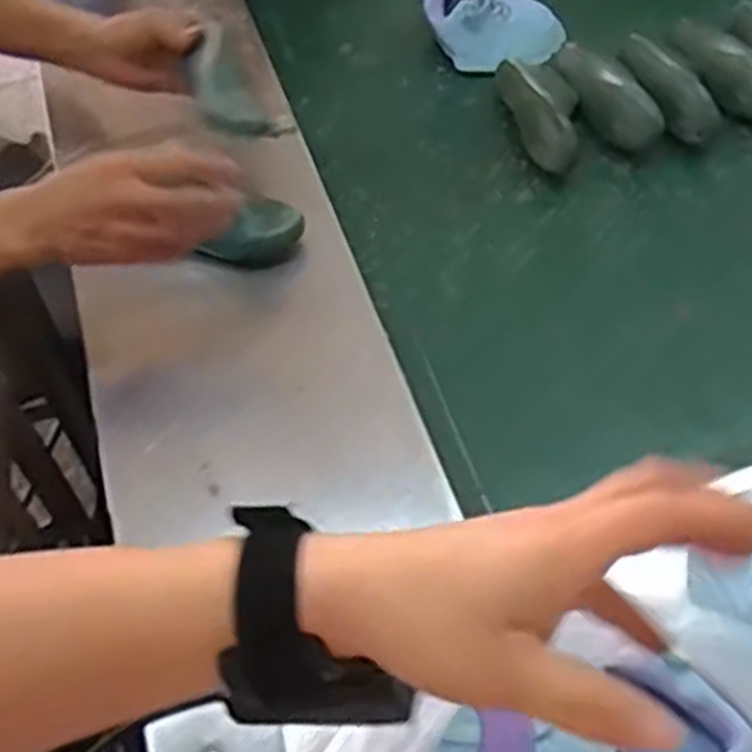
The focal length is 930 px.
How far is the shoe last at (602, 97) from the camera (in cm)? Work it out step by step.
Endpoints: (563, 46), (651, 145)
Real size ≈ 14.0 cm
Size in pixels = √((651 − 563)² + (145 − 46)²) = 132 px
Distance from the camera = focal length × real size / size in pixels = 930 × 14.0 / 132 = 98.6 cm
